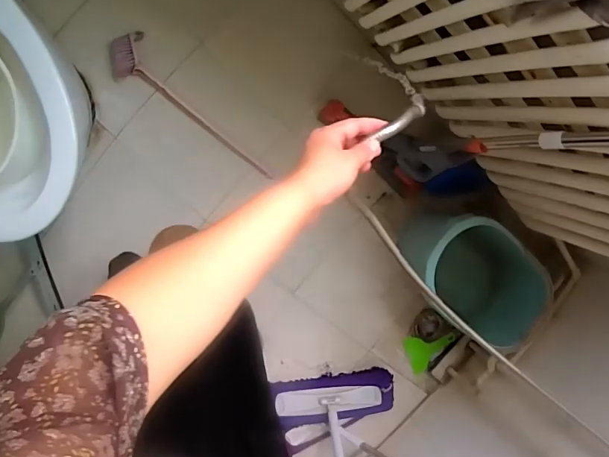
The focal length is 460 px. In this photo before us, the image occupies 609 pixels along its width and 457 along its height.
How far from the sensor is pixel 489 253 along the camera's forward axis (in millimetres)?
1185

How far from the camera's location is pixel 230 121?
1035 millimetres

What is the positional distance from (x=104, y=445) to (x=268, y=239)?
193 mm

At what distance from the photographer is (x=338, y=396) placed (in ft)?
4.044

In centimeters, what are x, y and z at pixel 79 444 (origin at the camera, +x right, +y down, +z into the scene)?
(-11.2, 10.1, 18.4)

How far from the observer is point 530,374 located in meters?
1.275

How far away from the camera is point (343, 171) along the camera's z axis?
0.404m

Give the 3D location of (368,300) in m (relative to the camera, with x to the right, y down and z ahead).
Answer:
(0.172, 0.195, 1.232)

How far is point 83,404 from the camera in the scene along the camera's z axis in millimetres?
198

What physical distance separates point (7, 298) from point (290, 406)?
801 mm

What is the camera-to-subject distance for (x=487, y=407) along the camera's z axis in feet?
3.482

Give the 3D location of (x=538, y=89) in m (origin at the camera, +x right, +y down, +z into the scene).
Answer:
(0.357, -0.220, 0.623)

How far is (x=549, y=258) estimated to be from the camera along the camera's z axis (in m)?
1.261

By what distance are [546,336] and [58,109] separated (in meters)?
1.400

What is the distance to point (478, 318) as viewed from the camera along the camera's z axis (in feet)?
5.098
